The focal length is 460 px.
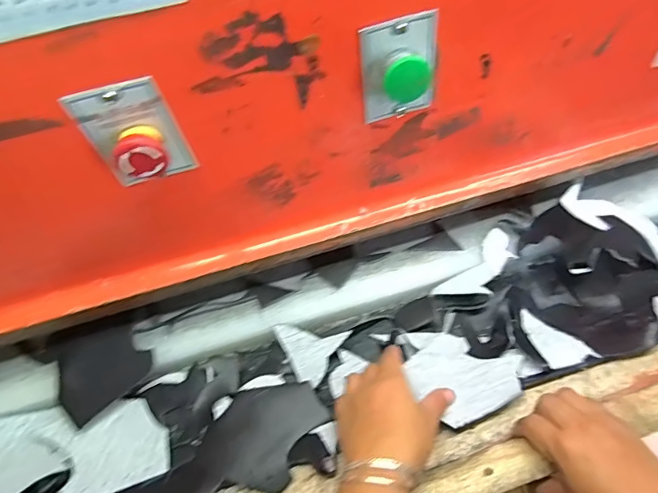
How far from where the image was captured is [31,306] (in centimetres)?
49.8

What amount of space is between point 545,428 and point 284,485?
0.811ft

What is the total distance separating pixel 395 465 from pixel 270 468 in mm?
147

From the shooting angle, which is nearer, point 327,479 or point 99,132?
point 99,132

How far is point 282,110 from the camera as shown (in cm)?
37.9

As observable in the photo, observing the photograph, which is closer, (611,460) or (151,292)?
(611,460)

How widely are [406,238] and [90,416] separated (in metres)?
0.40

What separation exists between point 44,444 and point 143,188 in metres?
0.28

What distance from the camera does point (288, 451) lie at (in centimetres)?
45.2

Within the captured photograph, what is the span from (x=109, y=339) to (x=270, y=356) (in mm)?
180

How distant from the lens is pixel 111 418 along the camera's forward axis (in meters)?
0.51

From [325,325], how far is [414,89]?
297mm

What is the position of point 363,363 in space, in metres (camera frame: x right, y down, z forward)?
(0.039, 0.130, 0.504)

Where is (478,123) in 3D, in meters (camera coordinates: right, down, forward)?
(0.149, -0.122, 0.443)

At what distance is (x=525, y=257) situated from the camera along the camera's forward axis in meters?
0.52

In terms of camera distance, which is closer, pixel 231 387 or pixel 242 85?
pixel 242 85

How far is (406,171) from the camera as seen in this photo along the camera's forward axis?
47.8 cm

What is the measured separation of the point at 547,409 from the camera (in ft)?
1.29

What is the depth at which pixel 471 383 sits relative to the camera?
0.46 metres

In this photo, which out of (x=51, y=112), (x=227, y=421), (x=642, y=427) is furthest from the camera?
(x=227, y=421)

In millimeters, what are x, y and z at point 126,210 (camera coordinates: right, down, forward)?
(-210, -38, 500)

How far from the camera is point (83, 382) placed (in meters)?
0.52

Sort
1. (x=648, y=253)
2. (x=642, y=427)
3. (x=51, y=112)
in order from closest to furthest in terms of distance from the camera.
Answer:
1. (x=51, y=112)
2. (x=642, y=427)
3. (x=648, y=253)
